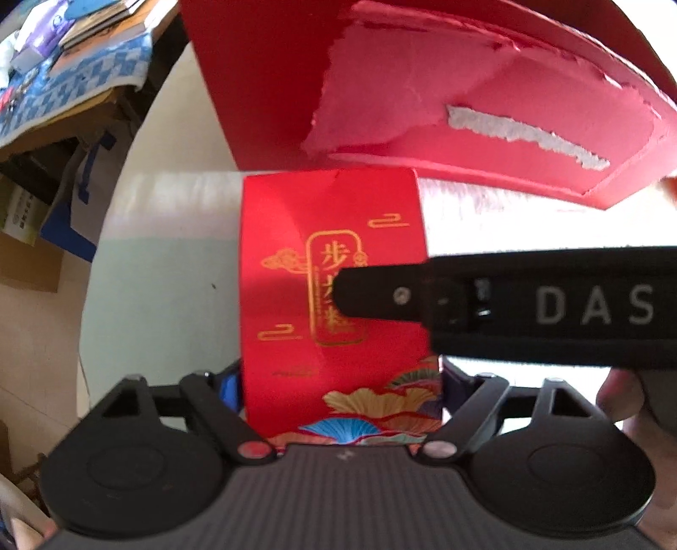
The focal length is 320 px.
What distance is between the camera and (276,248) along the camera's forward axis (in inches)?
4.81

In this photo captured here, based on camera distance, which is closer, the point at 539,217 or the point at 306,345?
the point at 306,345

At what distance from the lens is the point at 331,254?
12.1cm

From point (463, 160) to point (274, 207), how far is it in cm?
11.0

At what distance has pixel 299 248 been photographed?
4.80 inches

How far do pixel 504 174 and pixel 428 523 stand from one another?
0.611 feet

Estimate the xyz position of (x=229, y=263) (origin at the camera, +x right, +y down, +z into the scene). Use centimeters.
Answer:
(-6.3, -1.0, 15.9)

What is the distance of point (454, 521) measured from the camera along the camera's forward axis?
1.54 inches

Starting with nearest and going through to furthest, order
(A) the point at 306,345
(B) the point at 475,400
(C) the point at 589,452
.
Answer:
(C) the point at 589,452
(B) the point at 475,400
(A) the point at 306,345

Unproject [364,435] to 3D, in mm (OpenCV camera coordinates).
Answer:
(7, 59, 110)

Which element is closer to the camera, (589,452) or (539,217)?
(589,452)

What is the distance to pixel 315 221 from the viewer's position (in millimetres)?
124

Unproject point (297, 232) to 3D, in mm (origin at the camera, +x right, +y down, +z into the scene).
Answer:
(-20, -20, 123)

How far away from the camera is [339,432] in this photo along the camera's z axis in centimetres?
11.0

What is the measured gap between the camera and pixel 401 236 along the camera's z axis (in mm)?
123

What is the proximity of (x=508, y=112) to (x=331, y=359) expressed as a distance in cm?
13.6

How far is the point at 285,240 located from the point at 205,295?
0.065 m

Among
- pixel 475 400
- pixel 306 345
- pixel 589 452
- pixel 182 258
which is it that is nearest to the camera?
pixel 589 452

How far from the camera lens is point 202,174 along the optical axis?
0.169 meters

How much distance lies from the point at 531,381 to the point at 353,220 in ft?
0.458

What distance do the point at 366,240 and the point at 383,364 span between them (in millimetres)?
48

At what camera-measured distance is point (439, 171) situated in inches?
6.89

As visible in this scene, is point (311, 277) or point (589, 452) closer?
point (589, 452)
